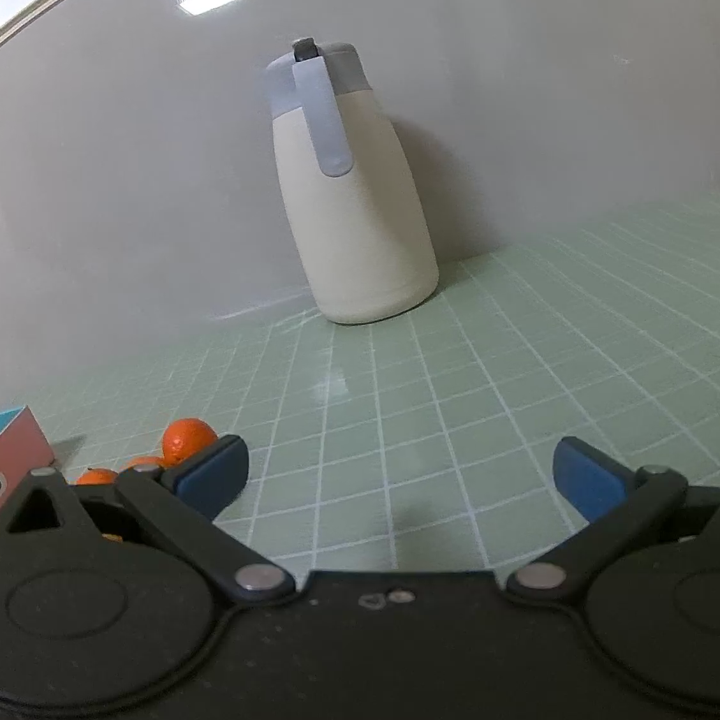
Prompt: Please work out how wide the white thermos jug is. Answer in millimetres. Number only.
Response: 117

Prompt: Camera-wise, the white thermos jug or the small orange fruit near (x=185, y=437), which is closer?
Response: small orange fruit

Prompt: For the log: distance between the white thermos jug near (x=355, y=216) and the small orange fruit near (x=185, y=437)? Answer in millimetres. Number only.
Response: 232

